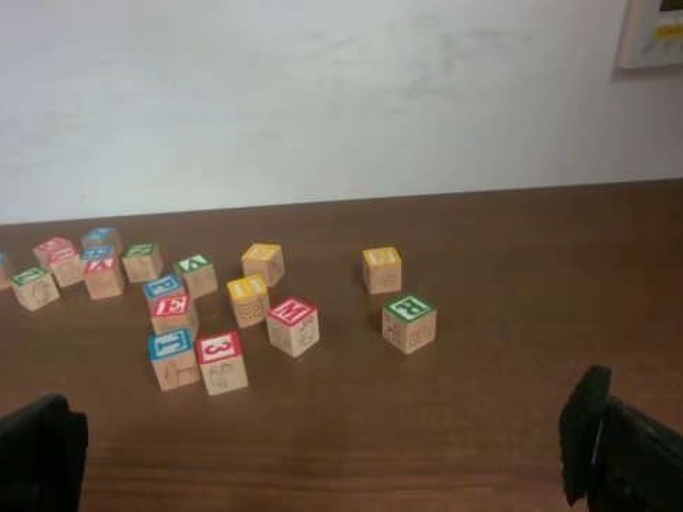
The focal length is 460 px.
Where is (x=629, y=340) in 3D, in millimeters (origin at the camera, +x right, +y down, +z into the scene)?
(215, 64, 365)

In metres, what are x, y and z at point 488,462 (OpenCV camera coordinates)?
(0.085, 0.121, 0.276)

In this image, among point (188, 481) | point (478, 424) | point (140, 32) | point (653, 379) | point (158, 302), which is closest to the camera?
point (188, 481)

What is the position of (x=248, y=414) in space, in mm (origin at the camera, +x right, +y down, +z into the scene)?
(-65, 109, 313)

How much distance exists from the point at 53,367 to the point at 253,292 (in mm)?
177

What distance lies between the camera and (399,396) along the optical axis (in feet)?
1.062

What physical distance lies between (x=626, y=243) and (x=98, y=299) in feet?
1.760

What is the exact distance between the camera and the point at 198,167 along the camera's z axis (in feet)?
1.959

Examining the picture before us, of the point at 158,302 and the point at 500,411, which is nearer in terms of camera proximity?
the point at 500,411

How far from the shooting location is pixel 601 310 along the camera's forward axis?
39.7 cm

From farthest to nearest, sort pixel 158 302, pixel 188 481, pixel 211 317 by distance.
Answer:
pixel 211 317
pixel 158 302
pixel 188 481

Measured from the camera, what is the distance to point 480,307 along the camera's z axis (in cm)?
40.7

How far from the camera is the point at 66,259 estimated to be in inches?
18.15

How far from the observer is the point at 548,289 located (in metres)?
0.426

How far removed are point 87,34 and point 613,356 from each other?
617 mm

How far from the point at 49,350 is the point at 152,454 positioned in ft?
0.553

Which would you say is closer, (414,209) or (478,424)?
(478,424)

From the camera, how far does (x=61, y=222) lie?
620 mm

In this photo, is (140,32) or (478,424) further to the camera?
(140,32)

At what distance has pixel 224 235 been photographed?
1.823ft

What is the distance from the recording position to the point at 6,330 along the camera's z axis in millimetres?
406

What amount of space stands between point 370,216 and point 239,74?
0.233 m

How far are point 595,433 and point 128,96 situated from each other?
0.602m
